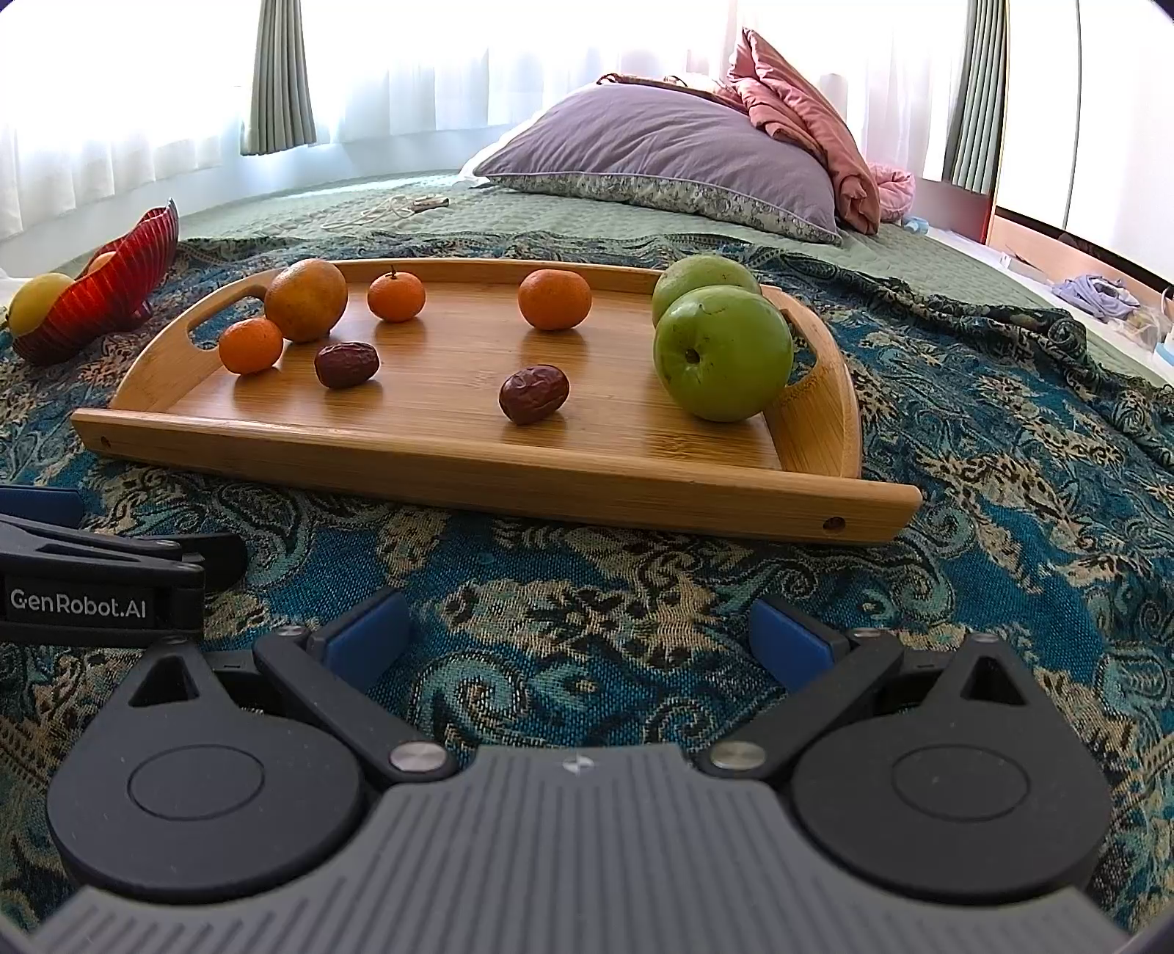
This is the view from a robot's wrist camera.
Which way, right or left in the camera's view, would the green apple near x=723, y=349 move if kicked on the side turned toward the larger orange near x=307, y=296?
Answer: Right.
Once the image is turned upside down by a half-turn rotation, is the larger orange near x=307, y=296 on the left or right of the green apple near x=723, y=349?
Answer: Right.
